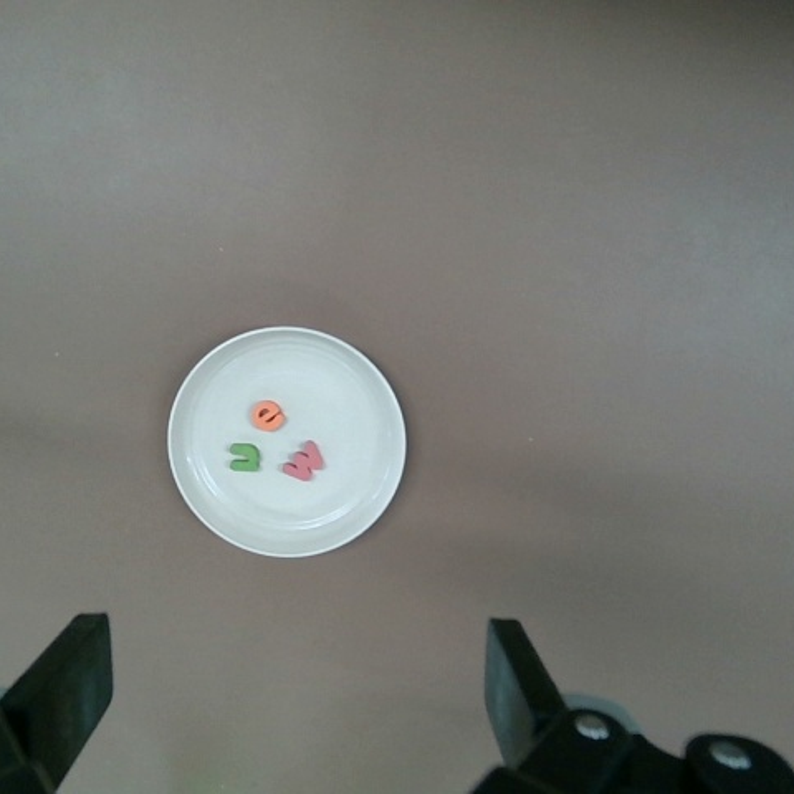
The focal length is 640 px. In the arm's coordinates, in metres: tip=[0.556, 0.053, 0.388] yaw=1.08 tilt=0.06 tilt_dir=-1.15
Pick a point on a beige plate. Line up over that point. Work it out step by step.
Beige plate: at (346, 507)
Going straight down, the gripper lands at: (345, 396)
Offset right in the picture ≈ -0.001 m
Offset up in the picture ≈ -0.098 m
Picture right, in the arm's axes = (cos(yaw), sin(yaw)) = (cos(1.08), sin(1.08)) = (0.471, 0.882)
Picture up, in the arm's axes = (-sin(yaw), cos(yaw)) = (-0.882, 0.471)
Move = offset right * picture right + offset up * picture up = -0.001 * (0.471, 0.882) + (-0.098) * (-0.882, 0.471) = (0.086, -0.047) m
Goal = tip + move = (0.556, 0.053) + (0.086, -0.047) = (0.642, 0.006) m
Length of the move = sqrt(0.086^2 + (-0.047)^2) = 0.098 m
Lined up already (within 0.02 m)? 0.098 >= 0.02, so no
